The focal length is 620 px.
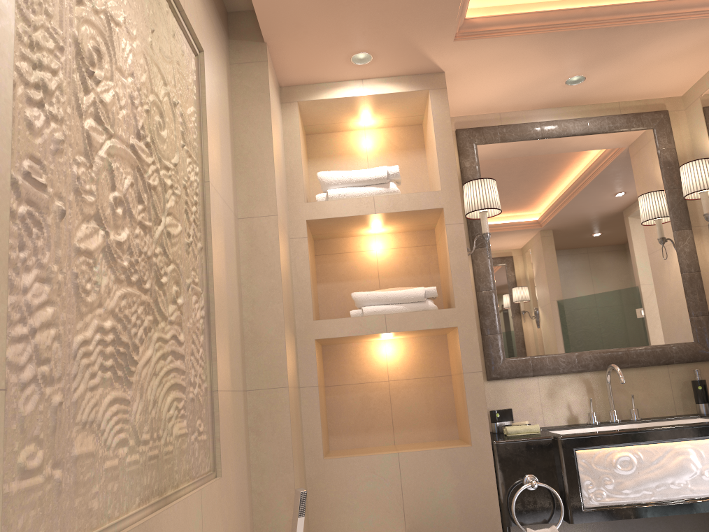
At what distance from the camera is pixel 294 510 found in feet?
6.39

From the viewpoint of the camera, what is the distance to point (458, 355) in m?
2.66

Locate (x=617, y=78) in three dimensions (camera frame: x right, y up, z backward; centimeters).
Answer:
(129, 92, -306)

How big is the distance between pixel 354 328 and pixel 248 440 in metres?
0.68

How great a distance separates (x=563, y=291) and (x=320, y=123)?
148 cm

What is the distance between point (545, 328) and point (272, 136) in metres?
1.65

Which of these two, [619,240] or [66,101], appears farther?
[619,240]

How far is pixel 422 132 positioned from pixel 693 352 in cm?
172

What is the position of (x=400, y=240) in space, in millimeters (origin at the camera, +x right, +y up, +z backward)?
(227, 125, -3075)

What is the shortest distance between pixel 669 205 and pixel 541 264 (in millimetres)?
735

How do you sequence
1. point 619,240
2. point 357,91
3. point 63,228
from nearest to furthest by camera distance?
point 63,228 < point 357,91 < point 619,240

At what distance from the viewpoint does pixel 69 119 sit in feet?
3.46

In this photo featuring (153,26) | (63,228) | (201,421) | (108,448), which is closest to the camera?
(63,228)

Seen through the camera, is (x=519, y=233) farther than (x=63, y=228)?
Yes

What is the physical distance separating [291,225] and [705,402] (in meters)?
2.10

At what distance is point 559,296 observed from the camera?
310 cm

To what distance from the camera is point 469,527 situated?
2.45 meters

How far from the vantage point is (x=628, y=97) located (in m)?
3.28

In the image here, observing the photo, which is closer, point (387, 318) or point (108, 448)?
point (108, 448)

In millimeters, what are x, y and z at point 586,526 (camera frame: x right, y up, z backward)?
(1062, -1192, -2831)

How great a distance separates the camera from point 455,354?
2746mm

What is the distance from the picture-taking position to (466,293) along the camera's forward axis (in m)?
2.64

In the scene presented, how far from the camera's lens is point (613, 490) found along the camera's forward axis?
245cm
